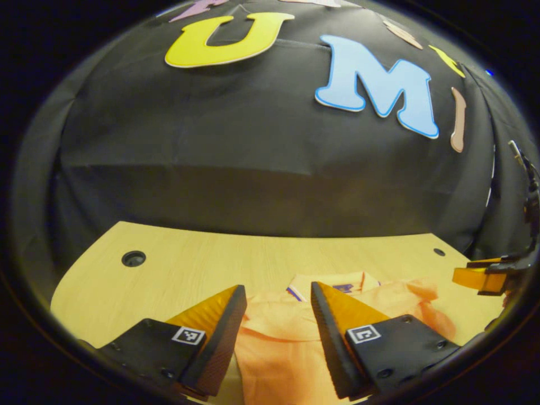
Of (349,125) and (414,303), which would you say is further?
(349,125)

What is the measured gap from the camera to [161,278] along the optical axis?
257 millimetres

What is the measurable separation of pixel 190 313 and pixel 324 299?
0.302ft

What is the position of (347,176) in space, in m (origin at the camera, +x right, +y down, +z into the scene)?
(0.180, -0.071, 0.390)

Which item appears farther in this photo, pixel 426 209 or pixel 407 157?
pixel 426 209

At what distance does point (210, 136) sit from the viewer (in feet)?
1.13

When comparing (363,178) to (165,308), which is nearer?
(165,308)

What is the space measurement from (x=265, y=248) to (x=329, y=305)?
30.5cm

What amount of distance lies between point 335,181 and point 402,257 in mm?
308

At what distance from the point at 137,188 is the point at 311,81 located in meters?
0.51

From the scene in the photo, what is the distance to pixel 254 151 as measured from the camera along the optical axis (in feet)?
1.18

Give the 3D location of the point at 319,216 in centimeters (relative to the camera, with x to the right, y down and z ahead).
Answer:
(12.2, 4.0, 43.4)

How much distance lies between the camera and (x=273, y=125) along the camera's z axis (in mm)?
343

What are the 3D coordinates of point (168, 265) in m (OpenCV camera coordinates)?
(-0.201, 0.138, 0.293)

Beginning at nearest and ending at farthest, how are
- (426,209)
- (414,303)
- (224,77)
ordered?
(414,303)
(224,77)
(426,209)

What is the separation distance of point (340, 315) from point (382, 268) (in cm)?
35.2

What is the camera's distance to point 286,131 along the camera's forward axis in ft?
1.14

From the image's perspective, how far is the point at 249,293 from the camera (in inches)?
10.40

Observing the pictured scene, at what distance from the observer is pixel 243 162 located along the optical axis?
1.214 ft

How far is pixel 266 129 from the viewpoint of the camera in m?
0.34

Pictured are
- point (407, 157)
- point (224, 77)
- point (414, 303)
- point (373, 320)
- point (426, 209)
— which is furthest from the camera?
point (426, 209)

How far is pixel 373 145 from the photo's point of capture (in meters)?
0.36

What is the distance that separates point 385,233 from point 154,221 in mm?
691
